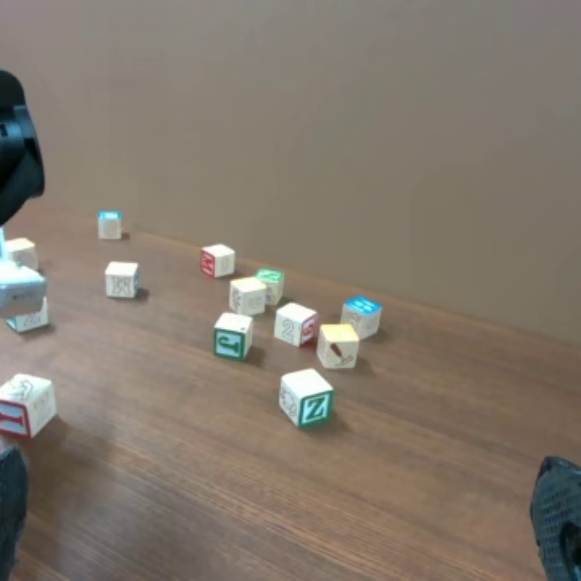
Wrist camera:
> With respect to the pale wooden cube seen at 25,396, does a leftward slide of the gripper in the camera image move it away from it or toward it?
Toward it.
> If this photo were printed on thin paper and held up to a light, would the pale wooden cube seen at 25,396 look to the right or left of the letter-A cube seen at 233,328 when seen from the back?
Right.
